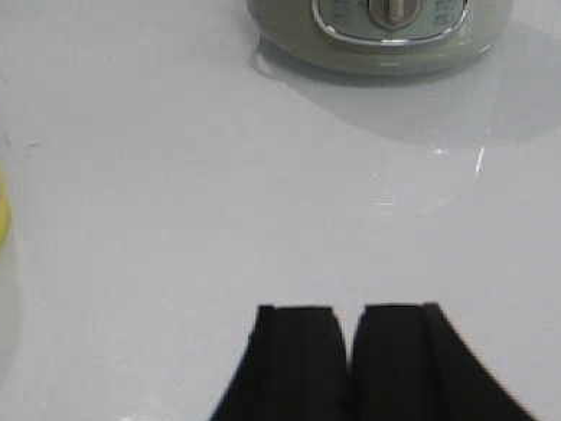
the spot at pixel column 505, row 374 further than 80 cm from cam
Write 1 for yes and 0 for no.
0
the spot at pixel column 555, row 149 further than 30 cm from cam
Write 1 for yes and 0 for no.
1
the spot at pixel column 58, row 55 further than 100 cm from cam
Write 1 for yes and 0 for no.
0
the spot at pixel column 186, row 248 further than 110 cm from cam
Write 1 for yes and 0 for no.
0
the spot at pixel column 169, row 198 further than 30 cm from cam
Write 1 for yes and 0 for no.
1
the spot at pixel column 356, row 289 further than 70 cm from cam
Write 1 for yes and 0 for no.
0
